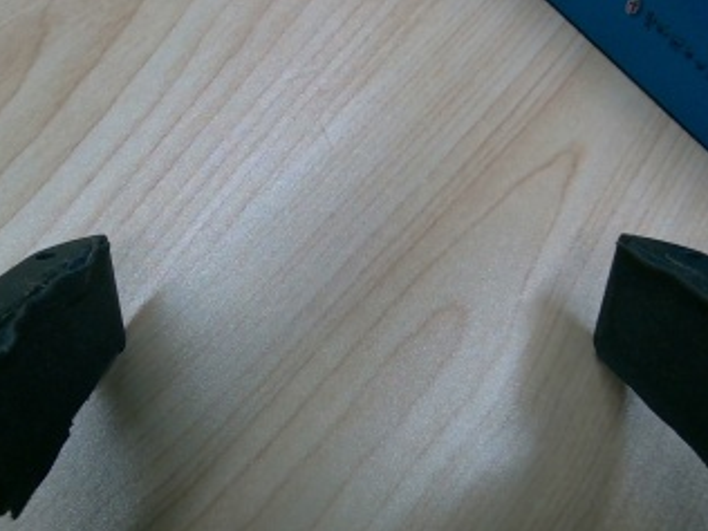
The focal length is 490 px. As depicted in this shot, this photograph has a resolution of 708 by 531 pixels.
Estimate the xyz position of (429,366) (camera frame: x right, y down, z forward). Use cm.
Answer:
(1.5, 2.0, 9.8)

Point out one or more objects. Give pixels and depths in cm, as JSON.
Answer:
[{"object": "book", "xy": [700, 66], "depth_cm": 11.3}]

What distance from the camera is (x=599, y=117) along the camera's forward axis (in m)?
0.124

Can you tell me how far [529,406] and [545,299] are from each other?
23 millimetres

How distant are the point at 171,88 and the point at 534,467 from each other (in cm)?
11.7

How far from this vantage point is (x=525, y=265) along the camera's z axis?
10.7 cm

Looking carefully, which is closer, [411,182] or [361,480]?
[361,480]

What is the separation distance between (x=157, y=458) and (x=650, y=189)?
0.400 ft

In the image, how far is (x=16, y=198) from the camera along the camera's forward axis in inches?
4.14

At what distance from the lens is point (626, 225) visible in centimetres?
11.3

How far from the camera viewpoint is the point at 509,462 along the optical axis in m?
0.092

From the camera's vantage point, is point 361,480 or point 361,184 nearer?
point 361,480

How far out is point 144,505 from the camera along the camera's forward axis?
8.5cm

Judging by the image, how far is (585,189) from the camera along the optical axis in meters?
0.116

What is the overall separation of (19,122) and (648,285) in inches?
5.38

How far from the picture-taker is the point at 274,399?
93mm

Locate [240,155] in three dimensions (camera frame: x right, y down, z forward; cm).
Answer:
(-2.7, -2.6, 11.3)
